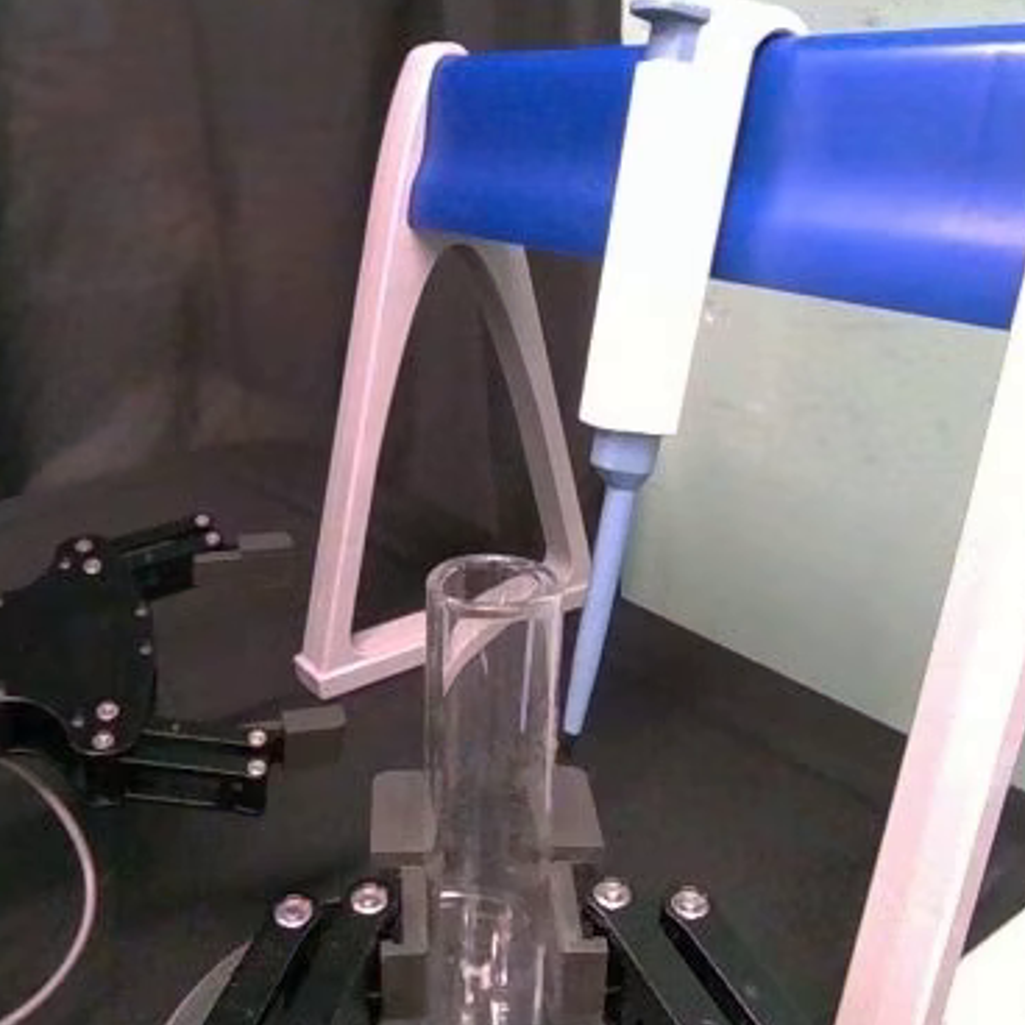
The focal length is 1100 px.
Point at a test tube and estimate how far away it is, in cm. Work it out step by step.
Position in the image: (494, 611)
Endpoints: (430, 791), (550, 791)
Size in pixels = 550 - 430 = 120 px
Actual size ≈ 1.5 cm
Distance = focal length × actual size / size in pixels = 1100 × 1.5 / 120 = 13.8 cm
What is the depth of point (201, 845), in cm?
41.0
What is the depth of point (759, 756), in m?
0.446
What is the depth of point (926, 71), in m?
0.264
